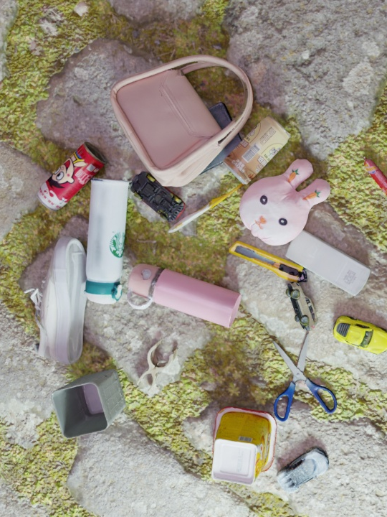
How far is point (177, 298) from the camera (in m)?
1.143
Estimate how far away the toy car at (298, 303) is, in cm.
116.7
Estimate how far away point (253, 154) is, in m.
1.105
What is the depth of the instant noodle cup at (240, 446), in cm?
116.9
